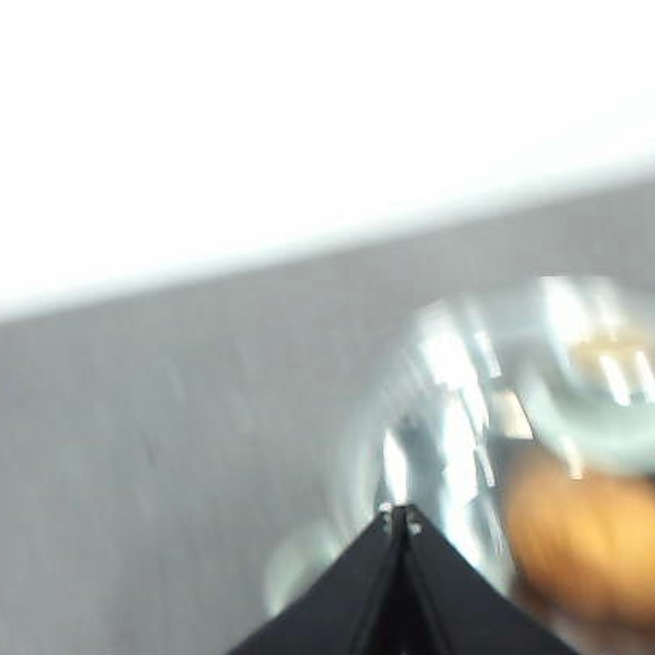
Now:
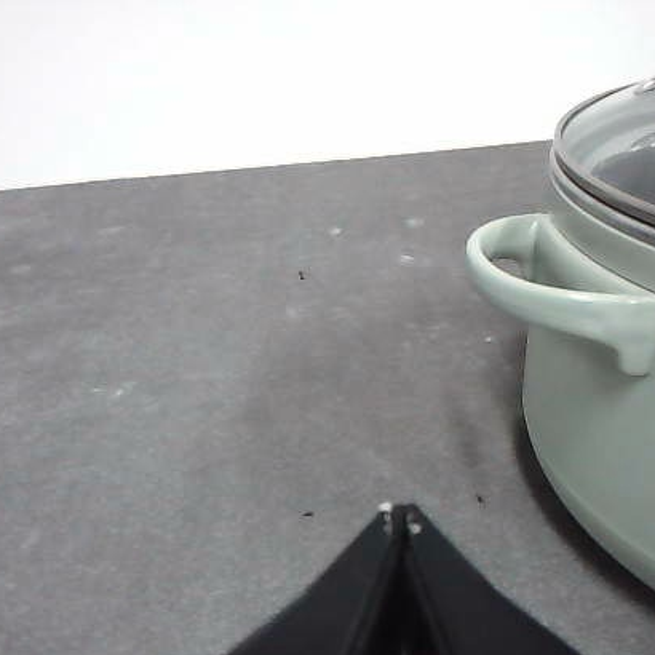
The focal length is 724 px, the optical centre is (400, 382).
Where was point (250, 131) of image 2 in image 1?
[71, 258]
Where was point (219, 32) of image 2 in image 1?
[23, 175]
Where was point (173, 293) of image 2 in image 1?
[20, 483]
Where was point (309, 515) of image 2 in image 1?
out of view
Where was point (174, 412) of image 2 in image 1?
[41, 642]
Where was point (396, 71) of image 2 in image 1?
[208, 187]
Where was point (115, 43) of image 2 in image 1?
out of view
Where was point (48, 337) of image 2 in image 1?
out of view
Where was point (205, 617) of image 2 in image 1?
out of view
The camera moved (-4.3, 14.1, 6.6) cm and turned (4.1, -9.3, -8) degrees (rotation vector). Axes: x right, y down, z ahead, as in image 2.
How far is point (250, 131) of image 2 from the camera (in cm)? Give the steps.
Same point in image 1: (71, 258)
Lens distortion: small
Without the rotation = (71, 258) rotated by (-4.1, 9.3, 8) degrees = (222, 282)
Shift in y = 282 - 131 = 151 px
Pixels from centre = 282 - 382 = -100 px
Depth = (focal length · move down - pixels from centre · move ahead) / shift = (724 · 14.1 - (-100) · 6.6) / 151 = (10208.4 - (-660)) / 151 = 10868.4 / 151 = 72.0 cm
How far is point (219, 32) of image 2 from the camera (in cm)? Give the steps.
Same point in image 1: (23, 175)
Lens distortion: small
Without the rotation = (23, 175) rotated by (-4.1, 9.3, 8) degrees = (193, 203)
Shift in y = 203 - 32 = 171 px
Pixels from centre = 203 - 382 = -179 px
Depth = (focal length · move down - pixels from centre · move ahead) / shift = (724 · 14.1 - (-179) · 6.6) / 171 = (10208.4 - (-1181.4)) / 171 = 11389.8 / 171 = 66.6 cm
